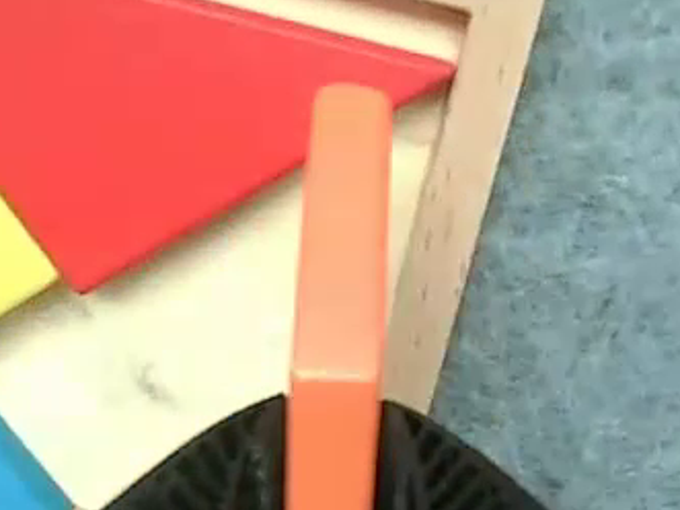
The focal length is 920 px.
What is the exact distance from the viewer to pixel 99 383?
160 mm

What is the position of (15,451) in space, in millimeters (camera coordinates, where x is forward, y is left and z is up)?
(162, 56, -34)

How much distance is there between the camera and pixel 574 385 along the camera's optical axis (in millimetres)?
153

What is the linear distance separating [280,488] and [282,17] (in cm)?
6.5

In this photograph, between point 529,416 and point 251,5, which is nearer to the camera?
point 251,5

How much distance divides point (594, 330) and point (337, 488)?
2.47 inches

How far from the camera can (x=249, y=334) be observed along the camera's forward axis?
15.5 cm

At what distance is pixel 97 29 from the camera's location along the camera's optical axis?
134mm

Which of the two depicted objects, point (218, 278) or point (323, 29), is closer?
point (323, 29)

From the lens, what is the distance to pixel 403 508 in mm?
108

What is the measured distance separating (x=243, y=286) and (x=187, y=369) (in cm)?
1.8

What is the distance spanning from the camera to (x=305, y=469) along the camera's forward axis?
104 mm

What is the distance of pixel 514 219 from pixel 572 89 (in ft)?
0.07

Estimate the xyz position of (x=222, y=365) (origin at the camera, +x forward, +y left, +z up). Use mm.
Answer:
(157, 20, -19)

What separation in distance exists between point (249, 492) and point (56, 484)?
72mm

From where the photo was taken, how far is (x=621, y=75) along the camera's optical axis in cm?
13.9

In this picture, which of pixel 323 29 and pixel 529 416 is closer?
pixel 323 29

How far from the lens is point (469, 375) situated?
0.15 m

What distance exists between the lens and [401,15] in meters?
0.13

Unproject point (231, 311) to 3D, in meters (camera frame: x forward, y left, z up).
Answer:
(0.154, 0.018, -0.009)

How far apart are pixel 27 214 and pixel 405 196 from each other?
5.8cm
